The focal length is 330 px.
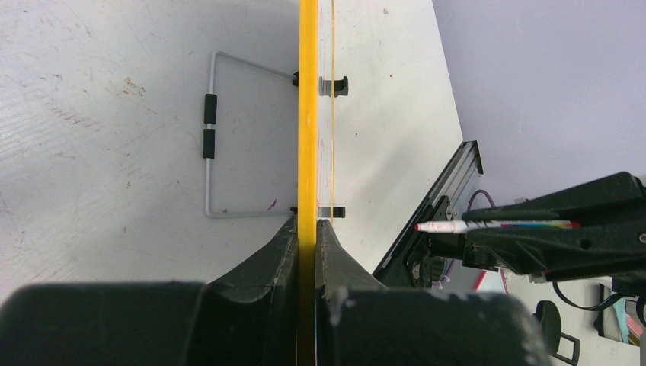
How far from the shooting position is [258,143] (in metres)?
0.34

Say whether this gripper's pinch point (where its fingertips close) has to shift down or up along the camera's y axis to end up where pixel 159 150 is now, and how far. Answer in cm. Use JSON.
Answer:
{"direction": "up", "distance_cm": 4.6}

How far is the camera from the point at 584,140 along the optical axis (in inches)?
25.61

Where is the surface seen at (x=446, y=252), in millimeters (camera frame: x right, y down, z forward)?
(224, 117, 585)

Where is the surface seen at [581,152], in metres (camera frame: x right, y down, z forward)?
(0.534, -0.070, 0.667)

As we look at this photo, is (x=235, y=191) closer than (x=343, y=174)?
Yes

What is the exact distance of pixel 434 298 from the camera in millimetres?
33

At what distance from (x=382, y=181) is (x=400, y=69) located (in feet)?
0.63

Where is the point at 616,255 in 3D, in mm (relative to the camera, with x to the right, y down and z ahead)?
(216, 50, 238)

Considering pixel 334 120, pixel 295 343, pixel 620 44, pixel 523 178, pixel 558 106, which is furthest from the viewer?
pixel 523 178

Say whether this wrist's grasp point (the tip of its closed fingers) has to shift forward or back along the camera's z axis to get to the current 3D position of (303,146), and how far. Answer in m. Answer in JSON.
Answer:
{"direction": "back", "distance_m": 0.035}

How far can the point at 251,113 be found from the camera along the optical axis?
1.082ft

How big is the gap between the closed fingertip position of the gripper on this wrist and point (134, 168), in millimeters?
175

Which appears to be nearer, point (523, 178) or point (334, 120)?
point (334, 120)

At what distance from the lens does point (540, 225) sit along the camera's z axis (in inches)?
10.35

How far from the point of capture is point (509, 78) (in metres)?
0.67

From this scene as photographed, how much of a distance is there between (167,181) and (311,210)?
0.651 feet

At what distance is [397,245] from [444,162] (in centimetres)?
24.1

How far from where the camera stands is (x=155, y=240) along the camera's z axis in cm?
26.4

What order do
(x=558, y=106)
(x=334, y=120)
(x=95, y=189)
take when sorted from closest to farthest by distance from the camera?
(x=95, y=189) < (x=334, y=120) < (x=558, y=106)

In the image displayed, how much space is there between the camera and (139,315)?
0.105 ft

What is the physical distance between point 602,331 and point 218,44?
297.8 centimetres

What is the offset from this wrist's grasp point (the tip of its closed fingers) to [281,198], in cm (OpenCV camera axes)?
(-3.8, -0.5, 21.1)

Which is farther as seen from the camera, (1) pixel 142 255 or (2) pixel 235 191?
(2) pixel 235 191

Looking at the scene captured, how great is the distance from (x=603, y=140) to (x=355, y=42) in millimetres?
541

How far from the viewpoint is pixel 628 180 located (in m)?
0.24

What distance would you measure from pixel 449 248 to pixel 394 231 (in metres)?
0.12
